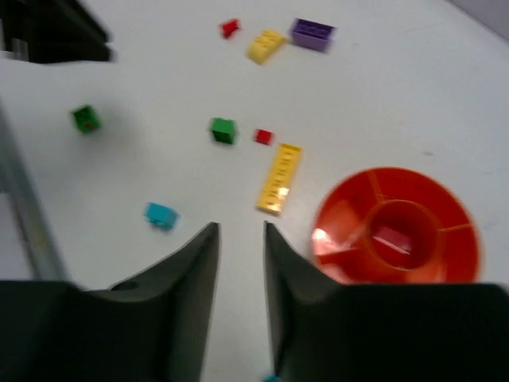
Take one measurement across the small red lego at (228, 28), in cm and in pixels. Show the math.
True size ≈ 3.4 cm
Edges: (222, 32), (240, 23)
Apparent size = √((240 − 222)² + (32 − 23)²) = 20 px
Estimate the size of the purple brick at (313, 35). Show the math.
True size ≈ 6.5 cm
Edges: (291, 29), (330, 40)
Apparent size = √((330 − 291)² + (40 − 29)²) = 41 px
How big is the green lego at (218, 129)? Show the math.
True size ≈ 3.5 cm
Edges: (210, 128), (235, 133)
Apparent size = √((235 − 210)² + (133 − 128)²) = 25 px
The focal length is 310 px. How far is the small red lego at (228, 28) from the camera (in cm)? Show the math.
Depth = focal length × true size / apparent size = 310 × 3.4 / 20 = 52.7 cm
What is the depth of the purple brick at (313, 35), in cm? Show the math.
Depth = focal length × true size / apparent size = 310 × 6.5 / 41 = 49.1 cm
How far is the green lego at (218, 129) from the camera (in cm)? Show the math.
Depth = focal length × true size / apparent size = 310 × 3.5 / 25 = 43.4 cm
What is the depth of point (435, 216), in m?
0.323
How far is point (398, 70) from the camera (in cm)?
46.0
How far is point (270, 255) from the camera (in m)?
0.106
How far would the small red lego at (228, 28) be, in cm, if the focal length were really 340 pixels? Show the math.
Depth = focal length × true size / apparent size = 340 × 3.4 / 20 = 57.8 cm
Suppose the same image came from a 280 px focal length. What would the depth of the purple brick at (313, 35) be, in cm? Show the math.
Depth = focal length × true size / apparent size = 280 × 6.5 / 41 = 44.4 cm
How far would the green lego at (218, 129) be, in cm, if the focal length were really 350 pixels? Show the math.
Depth = focal length × true size / apparent size = 350 × 3.5 / 25 = 49.0 cm
